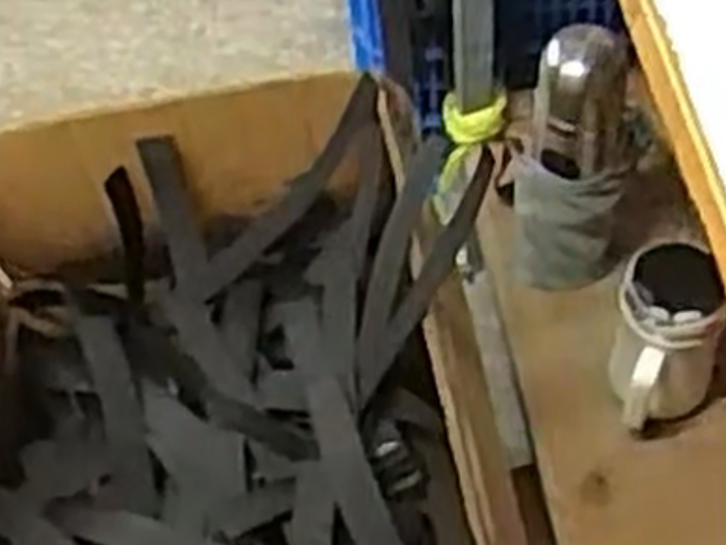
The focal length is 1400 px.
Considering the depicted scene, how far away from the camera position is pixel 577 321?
109.4 cm

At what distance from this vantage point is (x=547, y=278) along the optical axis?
1105 millimetres

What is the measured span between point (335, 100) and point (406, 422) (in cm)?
22.5

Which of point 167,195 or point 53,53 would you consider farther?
point 53,53

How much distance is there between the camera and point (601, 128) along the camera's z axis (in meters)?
0.961

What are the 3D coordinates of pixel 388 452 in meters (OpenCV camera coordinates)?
(0.016, 0.111, 0.868)

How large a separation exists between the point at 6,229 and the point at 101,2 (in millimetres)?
663

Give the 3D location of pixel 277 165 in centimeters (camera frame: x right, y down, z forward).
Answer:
(-5.9, -7.4, 98.5)

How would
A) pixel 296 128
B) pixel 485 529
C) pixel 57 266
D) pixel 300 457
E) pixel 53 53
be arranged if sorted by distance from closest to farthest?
1. pixel 485 529
2. pixel 300 457
3. pixel 296 128
4. pixel 57 266
5. pixel 53 53

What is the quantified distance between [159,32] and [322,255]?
0.685 metres

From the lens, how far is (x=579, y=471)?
101.8cm

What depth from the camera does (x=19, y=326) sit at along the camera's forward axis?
109.9 centimetres

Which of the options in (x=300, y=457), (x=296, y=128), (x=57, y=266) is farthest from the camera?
(x=57, y=266)

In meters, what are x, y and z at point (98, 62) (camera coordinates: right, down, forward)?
(-0.291, -0.231, 1.582)

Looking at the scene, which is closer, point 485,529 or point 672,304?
point 485,529

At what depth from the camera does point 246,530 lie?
835mm

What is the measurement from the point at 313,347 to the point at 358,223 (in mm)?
111

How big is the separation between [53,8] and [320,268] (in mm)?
754

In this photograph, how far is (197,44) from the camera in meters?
1.593

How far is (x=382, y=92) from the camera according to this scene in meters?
0.949

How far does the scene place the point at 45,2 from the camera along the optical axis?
161.4cm

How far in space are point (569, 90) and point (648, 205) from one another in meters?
0.266

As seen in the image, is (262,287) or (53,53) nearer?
(262,287)
